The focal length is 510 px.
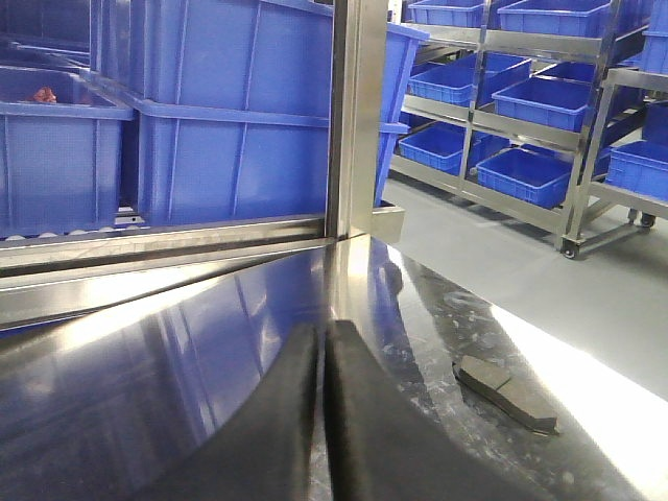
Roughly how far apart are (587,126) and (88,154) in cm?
218.6

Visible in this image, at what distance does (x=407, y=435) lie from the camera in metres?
0.073

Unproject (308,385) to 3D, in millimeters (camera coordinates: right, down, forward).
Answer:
(-2, 27, 89)

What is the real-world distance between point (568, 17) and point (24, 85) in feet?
7.031

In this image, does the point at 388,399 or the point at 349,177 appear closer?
the point at 388,399

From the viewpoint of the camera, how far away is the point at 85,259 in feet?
2.057

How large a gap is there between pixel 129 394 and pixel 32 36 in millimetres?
1132

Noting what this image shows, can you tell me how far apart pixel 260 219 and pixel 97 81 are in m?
0.328

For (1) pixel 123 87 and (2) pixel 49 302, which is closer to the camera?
(2) pixel 49 302

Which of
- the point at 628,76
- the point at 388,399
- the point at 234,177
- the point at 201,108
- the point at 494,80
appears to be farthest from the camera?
the point at 494,80

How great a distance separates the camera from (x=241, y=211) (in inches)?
31.03

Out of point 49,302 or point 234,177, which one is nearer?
point 49,302

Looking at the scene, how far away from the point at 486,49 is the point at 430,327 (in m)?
2.322

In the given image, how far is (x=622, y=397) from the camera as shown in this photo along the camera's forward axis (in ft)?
1.640

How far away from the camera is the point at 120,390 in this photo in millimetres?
476

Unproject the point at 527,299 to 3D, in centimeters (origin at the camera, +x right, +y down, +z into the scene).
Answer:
(85.7, 30.0, 216.4)

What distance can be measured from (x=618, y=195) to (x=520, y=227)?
0.630 metres

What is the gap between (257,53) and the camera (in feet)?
2.323

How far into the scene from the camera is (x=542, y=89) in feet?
8.735

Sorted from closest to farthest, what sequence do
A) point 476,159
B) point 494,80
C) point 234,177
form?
1. point 234,177
2. point 494,80
3. point 476,159

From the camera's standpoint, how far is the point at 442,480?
61mm

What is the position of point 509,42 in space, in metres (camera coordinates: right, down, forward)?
(0.891, -0.878, 2.466)

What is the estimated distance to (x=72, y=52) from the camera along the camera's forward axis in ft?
3.938
